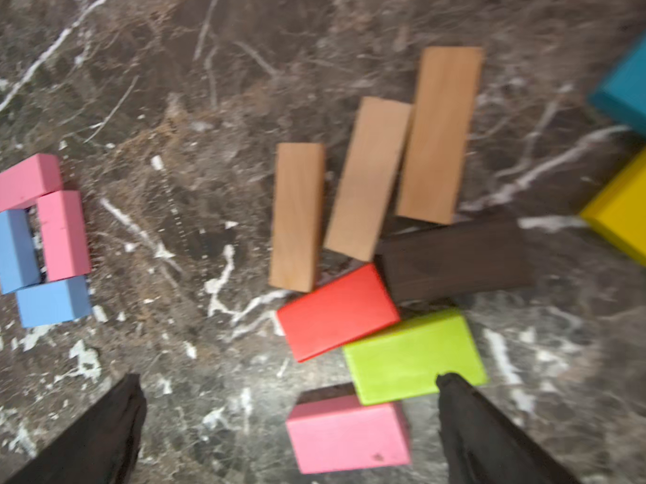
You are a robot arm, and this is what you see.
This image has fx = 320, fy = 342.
To reach the red block at column 347, row 310, the light-blue block at column 7, row 225 would have to move horizontally in the image, toward the right.
The answer for where the light-blue block at column 7, row 225 is vertically in the image relative to the red block at column 347, row 310 is up.
the on-screen vertical direction for getting the light-blue block at column 7, row 225 to the pink block at column 344, row 436 is down
Moving the green block at column 398, row 361 over to the light-blue block at column 7, row 225 requires a horizontal shift in the frame to the left.
the red block at column 347, row 310 is the destination; in depth from the camera, the light-blue block at column 7, row 225 goes closer
The pink block at column 344, row 436 is placed, relative to the light-blue block at column 7, row 225, to the right in this shot.
Relative to the pink block at column 344, row 436, the light-blue block at column 7, row 225 in camera depth is farther.
